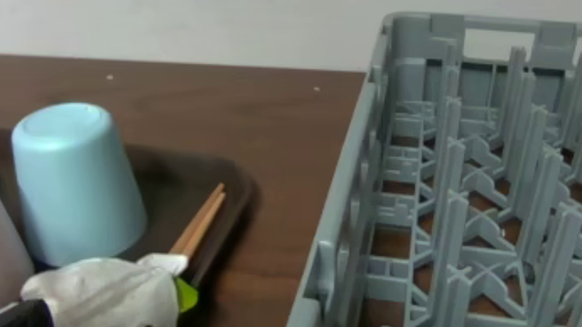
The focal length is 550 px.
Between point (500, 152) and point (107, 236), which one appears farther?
point (500, 152)

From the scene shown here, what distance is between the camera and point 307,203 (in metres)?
0.41

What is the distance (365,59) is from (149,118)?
0.24m

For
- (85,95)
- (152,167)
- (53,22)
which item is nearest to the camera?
(152,167)

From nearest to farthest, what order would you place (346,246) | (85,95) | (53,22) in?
1. (346,246)
2. (85,95)
3. (53,22)

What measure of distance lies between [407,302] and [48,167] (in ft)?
0.71

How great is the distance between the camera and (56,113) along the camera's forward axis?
344 mm

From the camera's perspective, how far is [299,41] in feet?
1.96

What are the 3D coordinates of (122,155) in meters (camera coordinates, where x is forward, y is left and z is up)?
(0.346, 0.103, 0.005)

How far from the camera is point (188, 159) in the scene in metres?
0.45

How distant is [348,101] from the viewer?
54.1 centimetres

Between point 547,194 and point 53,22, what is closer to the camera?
point 547,194

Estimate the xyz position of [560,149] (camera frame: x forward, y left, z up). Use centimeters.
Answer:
(45.2, -23.3, 1.2)

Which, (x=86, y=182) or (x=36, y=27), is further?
(x=36, y=27)

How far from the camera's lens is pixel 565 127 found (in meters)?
0.44

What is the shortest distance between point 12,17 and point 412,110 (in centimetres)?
46.5

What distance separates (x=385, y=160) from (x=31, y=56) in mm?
459

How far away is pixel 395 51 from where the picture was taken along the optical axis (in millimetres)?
468

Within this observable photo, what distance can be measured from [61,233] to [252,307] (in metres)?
0.12

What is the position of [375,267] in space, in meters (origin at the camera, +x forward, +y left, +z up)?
(0.328, -0.051, -0.062)

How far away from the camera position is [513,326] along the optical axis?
0.925ft

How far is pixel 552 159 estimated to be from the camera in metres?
0.32

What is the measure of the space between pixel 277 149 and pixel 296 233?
112 mm
